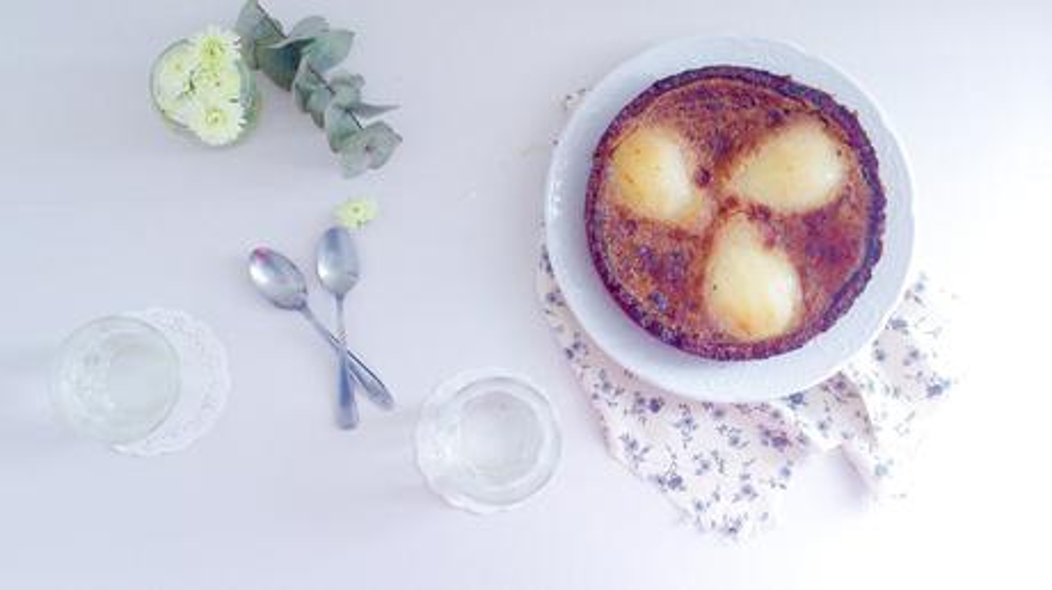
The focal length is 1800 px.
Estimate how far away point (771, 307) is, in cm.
122.7
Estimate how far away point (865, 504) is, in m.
1.29
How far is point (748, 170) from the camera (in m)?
1.25
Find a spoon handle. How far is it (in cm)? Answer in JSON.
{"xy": [355, 367], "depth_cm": 126.9}
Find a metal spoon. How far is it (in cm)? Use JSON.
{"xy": [339, 286], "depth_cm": 127.3}
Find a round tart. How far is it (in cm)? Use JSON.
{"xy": [735, 211], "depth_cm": 124.3}
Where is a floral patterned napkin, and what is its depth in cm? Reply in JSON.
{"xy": [776, 431], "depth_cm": 128.9}
